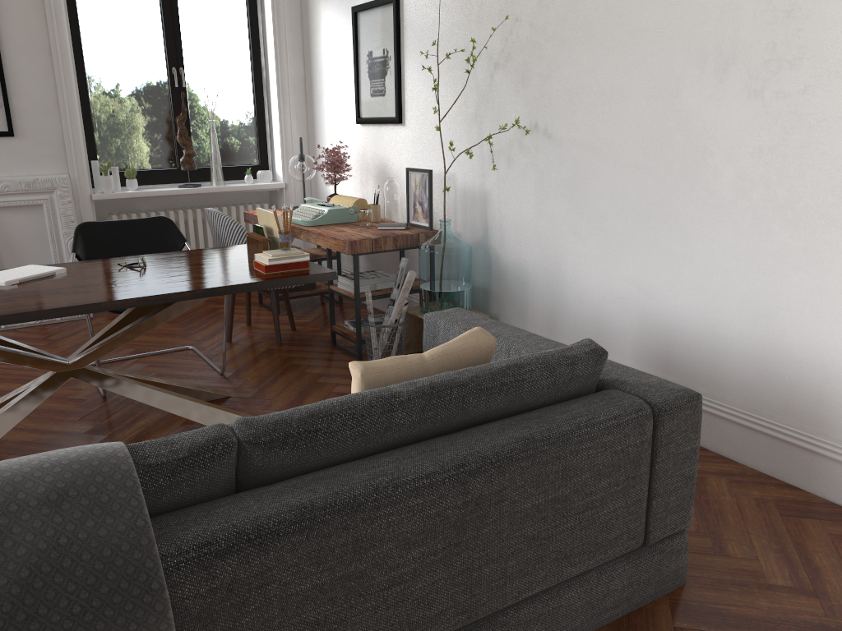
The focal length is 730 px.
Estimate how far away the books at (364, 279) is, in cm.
456.3
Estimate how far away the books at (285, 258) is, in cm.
340.4
